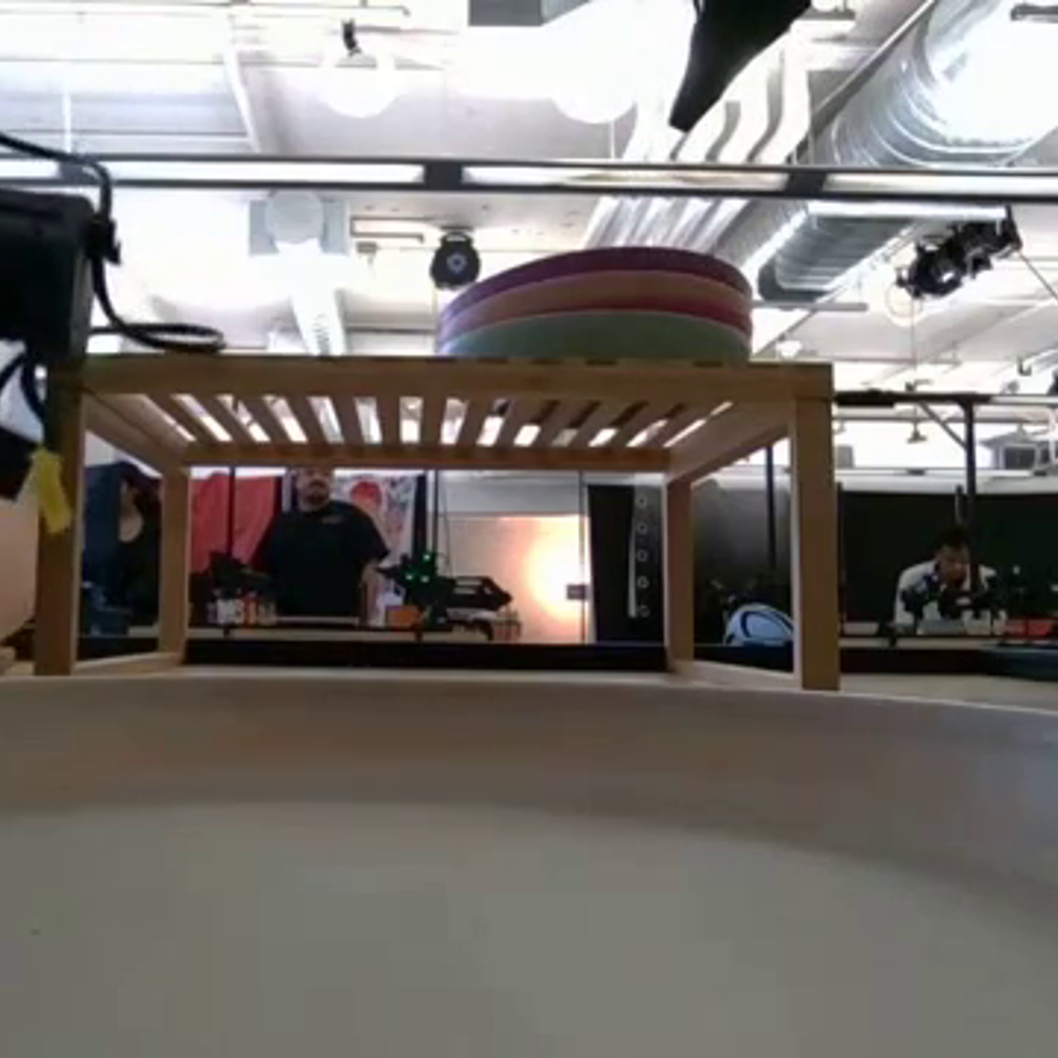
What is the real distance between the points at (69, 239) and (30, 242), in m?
0.015
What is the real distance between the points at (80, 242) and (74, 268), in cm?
2.0
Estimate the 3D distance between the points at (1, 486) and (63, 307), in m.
0.091
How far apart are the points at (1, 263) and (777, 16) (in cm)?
37.3
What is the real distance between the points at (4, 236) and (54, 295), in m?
0.031
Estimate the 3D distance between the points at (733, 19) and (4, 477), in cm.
41.0
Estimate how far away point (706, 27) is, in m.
0.466
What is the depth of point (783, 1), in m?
0.450
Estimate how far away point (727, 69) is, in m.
0.475
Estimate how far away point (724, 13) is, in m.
0.465
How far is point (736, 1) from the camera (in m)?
0.462
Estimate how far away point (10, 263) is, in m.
0.399
